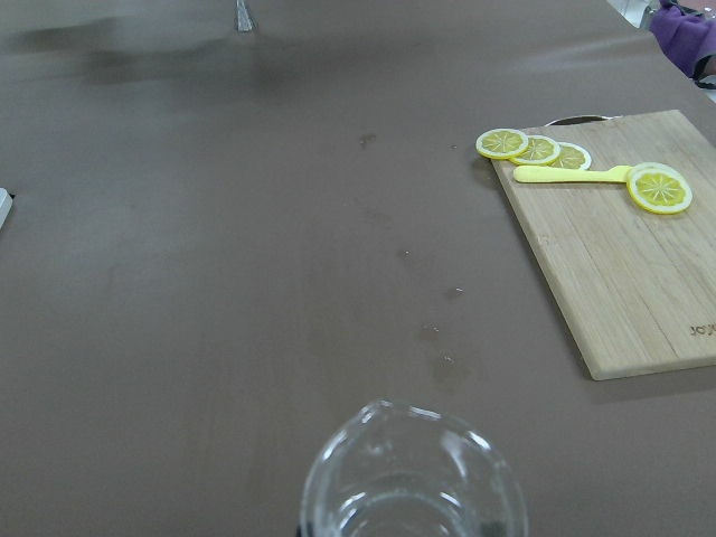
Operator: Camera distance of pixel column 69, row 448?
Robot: About 40.2 centimetres.
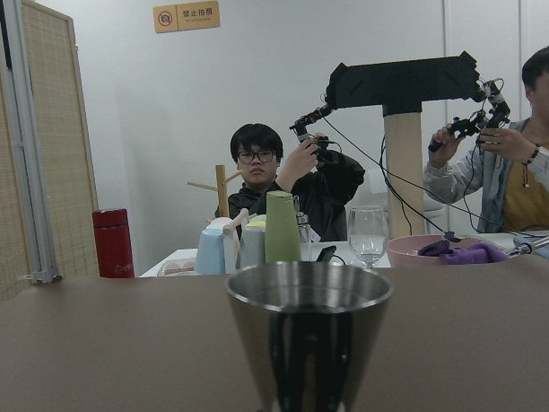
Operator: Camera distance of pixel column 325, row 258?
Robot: About 104.8 centimetres.
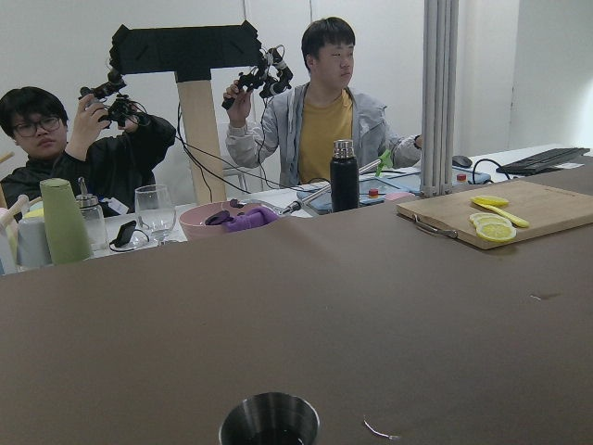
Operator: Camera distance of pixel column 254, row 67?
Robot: About 142.2 centimetres.
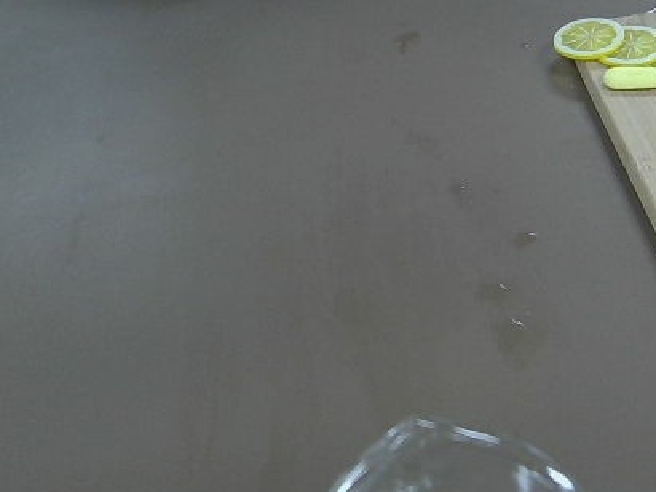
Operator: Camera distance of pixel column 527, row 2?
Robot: About 69.6 centimetres.
